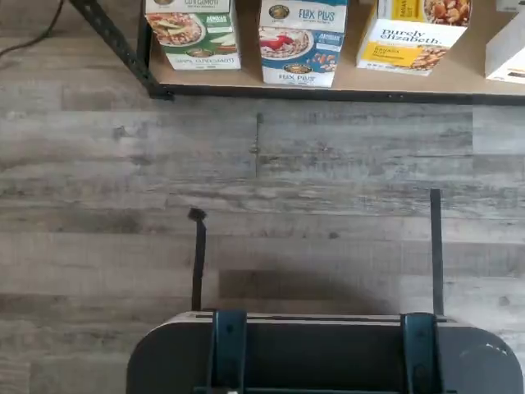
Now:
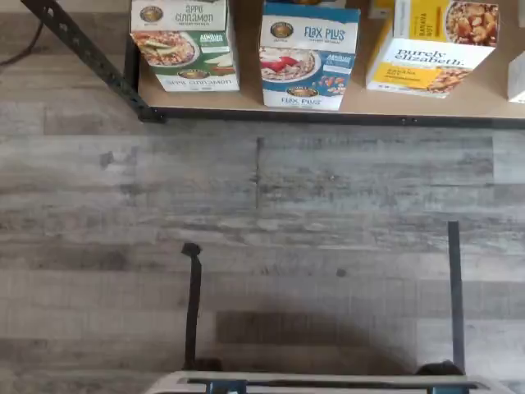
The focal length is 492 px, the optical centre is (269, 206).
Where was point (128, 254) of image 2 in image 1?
[139, 219]
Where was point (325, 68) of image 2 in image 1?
[317, 46]
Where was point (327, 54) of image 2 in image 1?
[319, 33]
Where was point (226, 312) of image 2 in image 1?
[229, 271]
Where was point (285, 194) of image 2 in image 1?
[283, 165]
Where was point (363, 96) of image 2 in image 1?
[354, 74]
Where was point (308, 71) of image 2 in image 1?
[303, 49]
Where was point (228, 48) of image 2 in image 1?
[231, 28]
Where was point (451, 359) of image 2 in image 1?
[431, 310]
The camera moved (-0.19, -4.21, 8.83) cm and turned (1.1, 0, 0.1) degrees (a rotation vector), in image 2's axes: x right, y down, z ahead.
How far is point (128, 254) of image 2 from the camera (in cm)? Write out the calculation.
In image 1: (139, 219)
Lens distortion: small
Corrected for the turn = (139, 219) rotated by (-1.1, 0, -0.1) degrees = (139, 229)
Shift in y = 229 − 254 = -25 px
Pixels from centre = 229 − 206 = 23 px
Depth = (focal length × move down − pixels from centre × move ahead) ÷ shift = (492 × (-4.21) − 23 × 8.83) ÷ (-25) = (-2071.32 − 203.09) ÷ (-25) = -2274.41 ÷ (-25) = 91.0 cm
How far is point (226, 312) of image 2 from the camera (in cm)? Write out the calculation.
In image 1: (229, 271)
Lens distortion: small
Corrected for the turn = (229, 271) rotated by (-1.1, 0, -0.1) degrees = (229, 281)
Shift in y = 281 − 312 = -31 px
Pixels from centre = 281 − 206 = 75 px
Depth = (focal length × move down − pixels from centre × move ahead) ÷ shift = (492 × (-4.21) − 75 × 8.83) ÷ (-31) = (-2071.32 − 662.25) ÷ (-31) = -2733.57 ÷ (-31) = 88.2 cm
